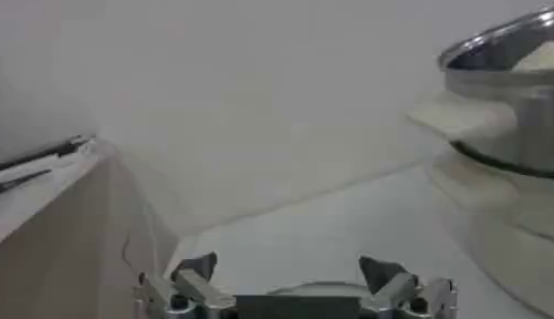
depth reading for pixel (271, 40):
61.8 centimetres
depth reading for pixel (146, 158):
67.0 centimetres
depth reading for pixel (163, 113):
64.4 centimetres
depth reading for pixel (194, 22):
60.1 centimetres
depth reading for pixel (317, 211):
62.4 centimetres
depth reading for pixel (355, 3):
60.9 centimetres
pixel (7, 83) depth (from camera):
61.0 centimetres
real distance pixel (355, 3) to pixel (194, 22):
26.7 centimetres
